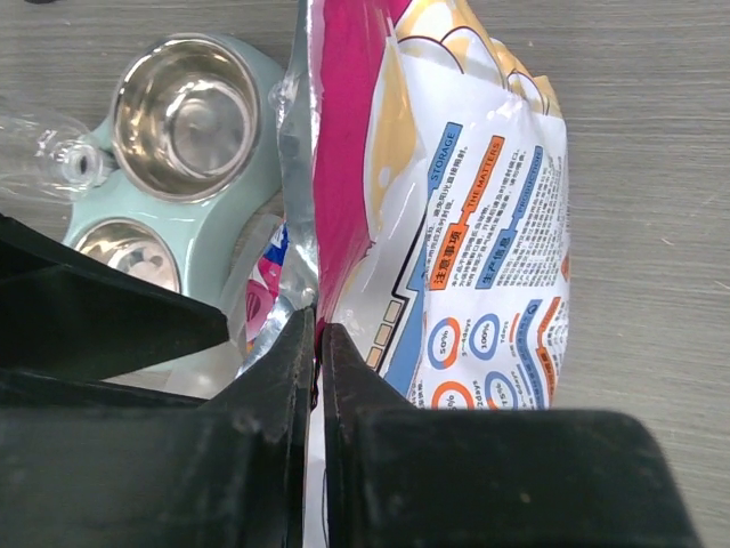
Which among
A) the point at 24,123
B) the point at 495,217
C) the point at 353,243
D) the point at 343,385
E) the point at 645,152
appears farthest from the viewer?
the point at 645,152

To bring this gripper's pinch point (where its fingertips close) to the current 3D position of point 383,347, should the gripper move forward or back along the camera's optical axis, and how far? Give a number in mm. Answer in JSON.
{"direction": "forward", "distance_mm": 27}

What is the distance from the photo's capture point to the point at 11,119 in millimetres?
317

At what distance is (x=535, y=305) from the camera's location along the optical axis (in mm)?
263

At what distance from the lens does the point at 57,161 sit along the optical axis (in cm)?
36.1

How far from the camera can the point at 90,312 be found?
0.150 metres

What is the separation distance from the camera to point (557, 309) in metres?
0.279

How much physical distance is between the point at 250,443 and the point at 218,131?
0.420 metres

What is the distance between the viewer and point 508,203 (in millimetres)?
217

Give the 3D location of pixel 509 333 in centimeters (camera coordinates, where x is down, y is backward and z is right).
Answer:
(3.0, -25.6, 7.3)

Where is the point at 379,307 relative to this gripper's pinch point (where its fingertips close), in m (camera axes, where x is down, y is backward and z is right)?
(-0.006, -0.022, 0.018)

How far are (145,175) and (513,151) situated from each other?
0.311m

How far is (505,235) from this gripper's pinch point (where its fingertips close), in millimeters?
114

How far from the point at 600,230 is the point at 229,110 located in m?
0.313

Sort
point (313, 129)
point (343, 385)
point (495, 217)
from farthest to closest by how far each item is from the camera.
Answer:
point (495, 217)
point (313, 129)
point (343, 385)

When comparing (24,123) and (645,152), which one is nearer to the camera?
(24,123)

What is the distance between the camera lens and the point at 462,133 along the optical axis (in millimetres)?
185

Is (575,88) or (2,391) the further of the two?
(575,88)

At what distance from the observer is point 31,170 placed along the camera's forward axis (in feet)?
1.149

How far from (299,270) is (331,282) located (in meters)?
0.010

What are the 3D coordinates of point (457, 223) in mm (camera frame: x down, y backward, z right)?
(-20, -201, 37)

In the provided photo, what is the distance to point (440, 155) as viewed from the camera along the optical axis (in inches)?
7.19

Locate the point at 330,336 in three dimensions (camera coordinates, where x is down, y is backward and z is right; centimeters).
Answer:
(1.6, -12.8, -0.9)

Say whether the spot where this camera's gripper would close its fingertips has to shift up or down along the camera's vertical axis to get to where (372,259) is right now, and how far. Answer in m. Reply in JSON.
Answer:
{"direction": "up", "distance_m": 0.022}

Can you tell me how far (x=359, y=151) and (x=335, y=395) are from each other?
0.228 feet
